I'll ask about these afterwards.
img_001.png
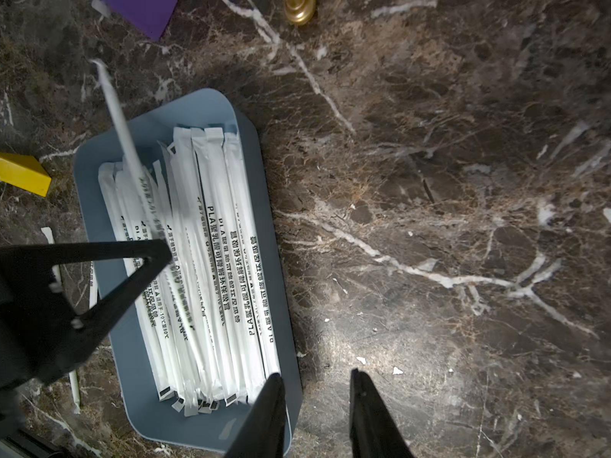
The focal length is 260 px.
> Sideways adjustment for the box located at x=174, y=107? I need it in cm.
11.1 cm left.
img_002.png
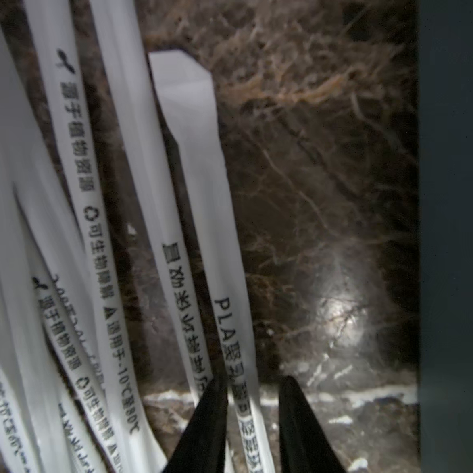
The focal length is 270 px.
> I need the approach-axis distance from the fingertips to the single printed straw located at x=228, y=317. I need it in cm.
0.7 cm.
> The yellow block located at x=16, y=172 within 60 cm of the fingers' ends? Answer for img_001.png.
Yes.
